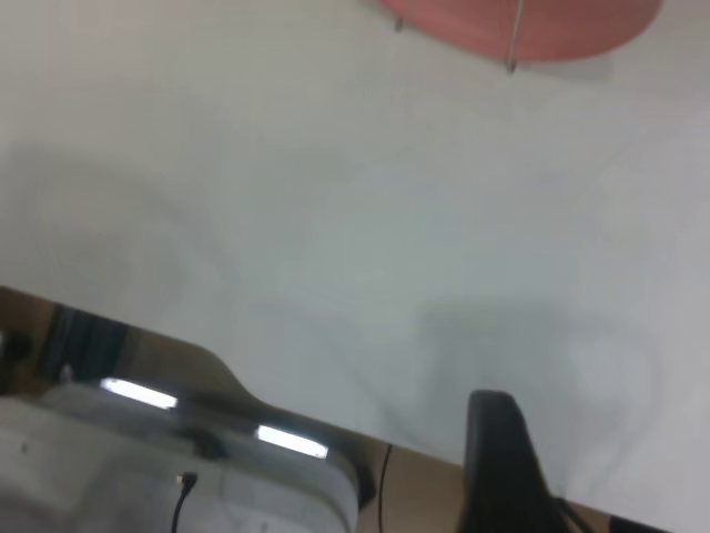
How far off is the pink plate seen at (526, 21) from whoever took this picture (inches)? Roughly 18.1 inches
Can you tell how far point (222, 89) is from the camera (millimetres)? Roughly 496 millimetres
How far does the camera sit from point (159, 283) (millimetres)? Roughly 495 millimetres
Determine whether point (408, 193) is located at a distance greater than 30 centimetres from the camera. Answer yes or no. Yes
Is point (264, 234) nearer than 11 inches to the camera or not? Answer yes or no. No
